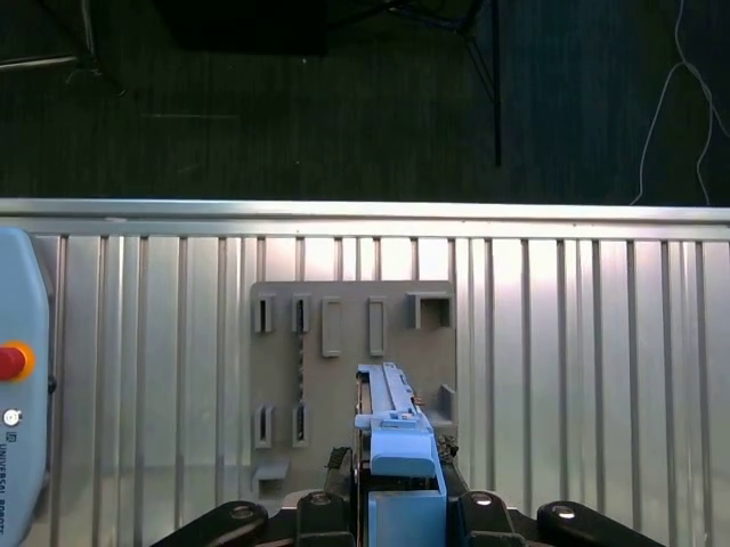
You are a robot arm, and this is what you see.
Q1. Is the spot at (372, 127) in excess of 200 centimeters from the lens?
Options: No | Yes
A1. No

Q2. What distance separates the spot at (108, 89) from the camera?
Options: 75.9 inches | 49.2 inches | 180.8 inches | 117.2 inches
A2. 49.2 inches

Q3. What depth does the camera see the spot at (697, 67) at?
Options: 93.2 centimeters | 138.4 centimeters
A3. 138.4 centimeters

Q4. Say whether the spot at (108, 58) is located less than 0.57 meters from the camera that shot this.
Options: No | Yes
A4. No

